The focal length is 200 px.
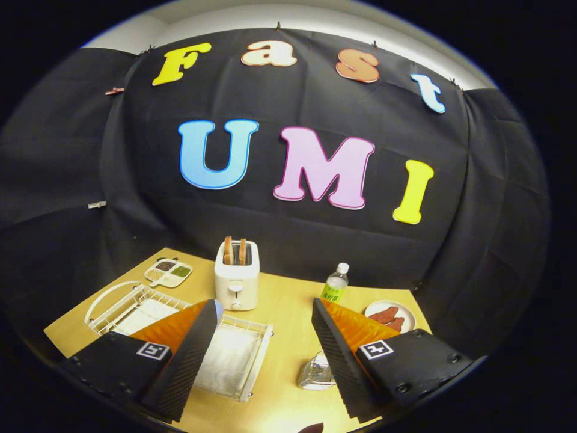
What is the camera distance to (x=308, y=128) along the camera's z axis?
63.0 centimetres

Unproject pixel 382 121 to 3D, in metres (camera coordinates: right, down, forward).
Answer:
(0.372, -0.418, 0.614)

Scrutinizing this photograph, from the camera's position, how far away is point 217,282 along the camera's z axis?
44.7 cm

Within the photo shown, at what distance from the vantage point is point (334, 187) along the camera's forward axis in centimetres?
69.1

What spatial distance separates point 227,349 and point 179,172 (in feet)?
2.341

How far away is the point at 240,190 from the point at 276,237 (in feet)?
0.808

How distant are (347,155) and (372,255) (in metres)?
0.467

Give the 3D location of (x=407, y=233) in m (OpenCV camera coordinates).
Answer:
(0.513, 0.074, 0.735)

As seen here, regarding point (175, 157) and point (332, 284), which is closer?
point (332, 284)

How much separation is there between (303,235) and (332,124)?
1.597 ft

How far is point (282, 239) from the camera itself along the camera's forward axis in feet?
2.457

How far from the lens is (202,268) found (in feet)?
2.155

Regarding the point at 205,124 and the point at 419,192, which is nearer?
the point at 205,124

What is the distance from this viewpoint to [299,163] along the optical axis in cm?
66.5

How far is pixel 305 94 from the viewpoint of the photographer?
0.588 meters

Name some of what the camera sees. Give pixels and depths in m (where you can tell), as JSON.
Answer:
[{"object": "water bottle", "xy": [336, 282]}, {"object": "small shiny metal container", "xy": [314, 371]}, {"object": "white wire dish rack", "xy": [245, 361]}, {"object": "white toaster", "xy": [237, 279], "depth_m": 0.446}]

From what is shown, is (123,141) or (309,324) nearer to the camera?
(309,324)

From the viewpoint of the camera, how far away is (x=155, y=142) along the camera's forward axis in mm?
632
